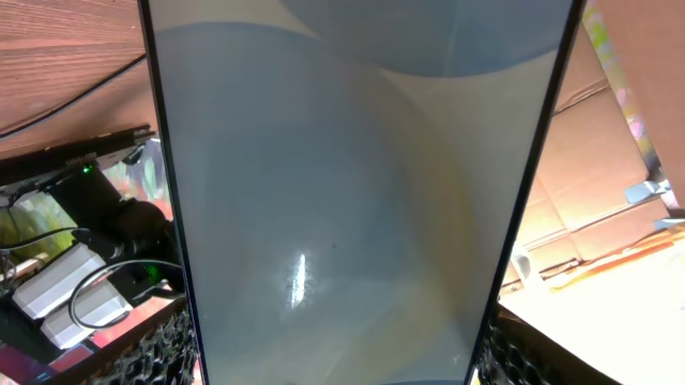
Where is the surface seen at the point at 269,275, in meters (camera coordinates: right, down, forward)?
(-0.017, 0.019, 0.081)

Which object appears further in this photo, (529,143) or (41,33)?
(41,33)

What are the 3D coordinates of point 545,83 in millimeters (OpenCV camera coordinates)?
(38, -20, 64)

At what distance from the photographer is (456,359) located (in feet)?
0.293

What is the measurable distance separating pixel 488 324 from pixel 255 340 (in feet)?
0.193

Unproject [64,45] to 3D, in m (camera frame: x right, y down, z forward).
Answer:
(-0.211, -0.112, 0.260)

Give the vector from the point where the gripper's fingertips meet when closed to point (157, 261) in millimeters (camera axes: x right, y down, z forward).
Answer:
(-229, 51, 333)

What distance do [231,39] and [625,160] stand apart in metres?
1.002

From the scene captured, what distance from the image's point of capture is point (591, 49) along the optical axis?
0.741 metres

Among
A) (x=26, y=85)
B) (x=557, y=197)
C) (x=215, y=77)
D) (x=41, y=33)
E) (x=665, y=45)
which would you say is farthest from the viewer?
(x=557, y=197)

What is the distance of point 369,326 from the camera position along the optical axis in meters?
0.087

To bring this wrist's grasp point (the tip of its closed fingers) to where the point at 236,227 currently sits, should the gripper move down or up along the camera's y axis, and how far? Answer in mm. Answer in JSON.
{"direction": "up", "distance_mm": 26}

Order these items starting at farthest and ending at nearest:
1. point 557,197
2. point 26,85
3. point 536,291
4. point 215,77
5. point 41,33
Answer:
point 536,291, point 557,197, point 26,85, point 41,33, point 215,77

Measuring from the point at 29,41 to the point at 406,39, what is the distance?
11.57 inches

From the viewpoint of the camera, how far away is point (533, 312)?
0.988m

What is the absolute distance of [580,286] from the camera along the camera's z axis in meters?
0.929

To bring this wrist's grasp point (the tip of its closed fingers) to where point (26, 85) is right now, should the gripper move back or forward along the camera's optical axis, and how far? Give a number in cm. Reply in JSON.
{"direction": "forward", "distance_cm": 18.0}

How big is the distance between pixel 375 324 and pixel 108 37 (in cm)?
32.7

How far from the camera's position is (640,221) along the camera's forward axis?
0.839 m

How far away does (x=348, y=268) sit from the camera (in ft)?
0.264

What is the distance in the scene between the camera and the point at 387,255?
79 mm

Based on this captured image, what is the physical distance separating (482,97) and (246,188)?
51 mm

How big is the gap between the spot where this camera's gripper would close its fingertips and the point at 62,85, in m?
0.352

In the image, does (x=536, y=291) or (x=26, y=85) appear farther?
(x=536, y=291)

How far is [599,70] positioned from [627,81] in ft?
0.249

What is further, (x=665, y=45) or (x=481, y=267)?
(x=665, y=45)

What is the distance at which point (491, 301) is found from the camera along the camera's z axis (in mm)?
83
